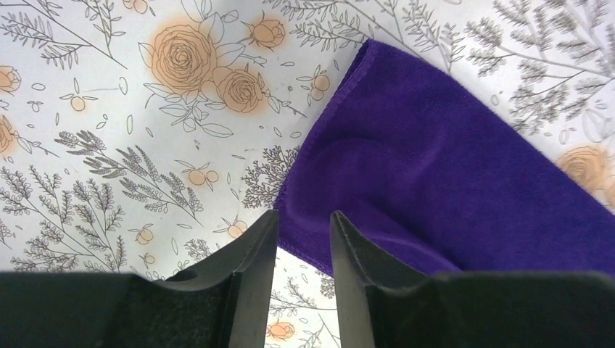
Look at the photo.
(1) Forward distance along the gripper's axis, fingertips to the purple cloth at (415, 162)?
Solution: Approximately 6.1 centimetres.
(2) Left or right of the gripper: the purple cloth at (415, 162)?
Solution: Right.
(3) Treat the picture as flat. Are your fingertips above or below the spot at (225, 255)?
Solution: Above.
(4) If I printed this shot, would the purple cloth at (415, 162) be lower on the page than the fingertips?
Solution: No.
